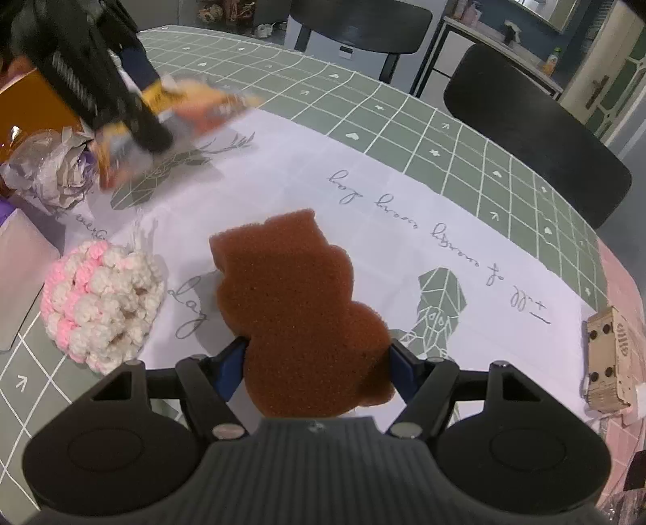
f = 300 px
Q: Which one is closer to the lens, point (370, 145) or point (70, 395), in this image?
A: point (70, 395)
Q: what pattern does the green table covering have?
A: white grid lines with little hearts and arrows
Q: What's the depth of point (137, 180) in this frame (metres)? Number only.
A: 0.236
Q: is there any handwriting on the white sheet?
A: yes, there's cursive writing on the white sheet.
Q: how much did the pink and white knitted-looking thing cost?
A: can't tell from the photo
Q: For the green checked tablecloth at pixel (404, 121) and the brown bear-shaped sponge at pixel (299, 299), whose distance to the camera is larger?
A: green checked tablecloth
